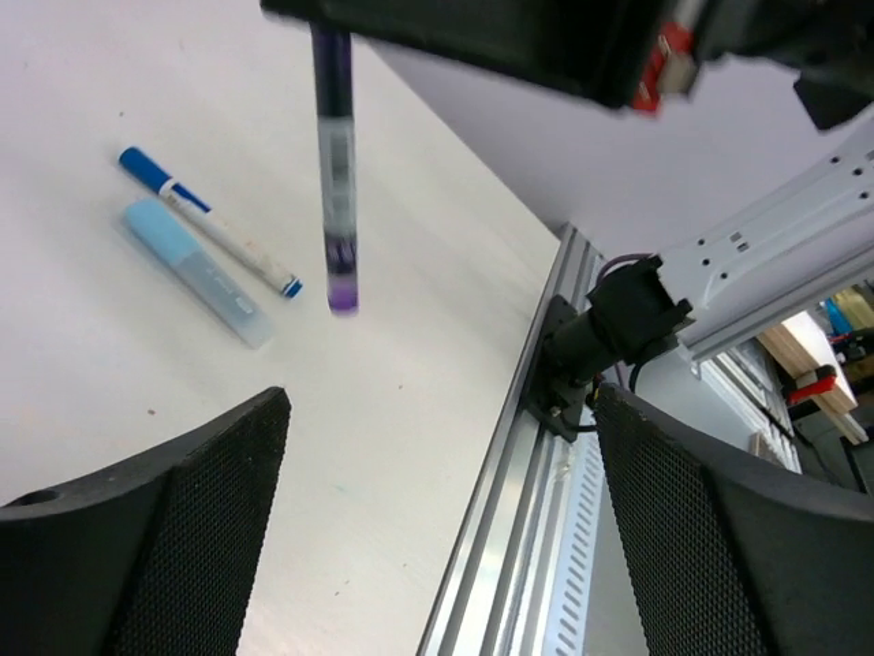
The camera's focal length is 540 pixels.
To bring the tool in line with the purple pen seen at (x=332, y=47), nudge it left.
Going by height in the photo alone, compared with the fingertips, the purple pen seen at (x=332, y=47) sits higher.
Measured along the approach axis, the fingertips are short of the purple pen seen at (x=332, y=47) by 4.1 cm.
